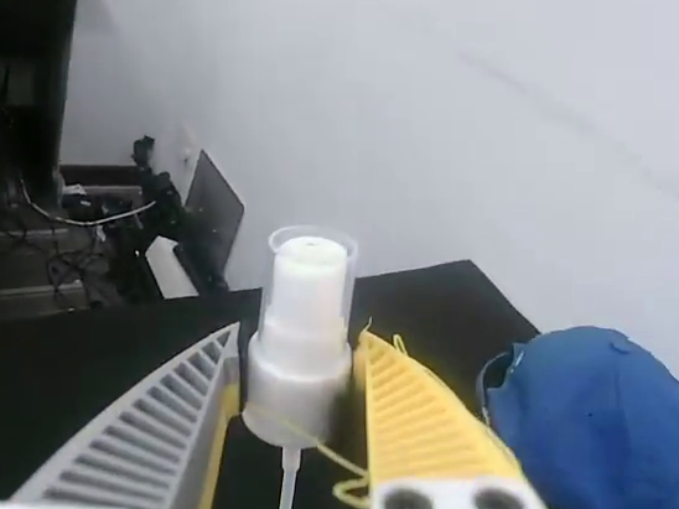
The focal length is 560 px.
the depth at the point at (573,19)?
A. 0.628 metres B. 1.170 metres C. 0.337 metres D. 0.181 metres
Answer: A
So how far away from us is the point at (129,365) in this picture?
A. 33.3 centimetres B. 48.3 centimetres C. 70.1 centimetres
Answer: B
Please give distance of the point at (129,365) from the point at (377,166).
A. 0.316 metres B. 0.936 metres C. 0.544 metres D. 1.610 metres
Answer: C
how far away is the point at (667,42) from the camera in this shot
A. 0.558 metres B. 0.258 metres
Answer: A
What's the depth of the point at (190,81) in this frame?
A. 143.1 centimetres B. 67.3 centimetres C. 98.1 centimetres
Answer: A
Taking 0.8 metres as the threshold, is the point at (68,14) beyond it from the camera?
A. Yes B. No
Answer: A
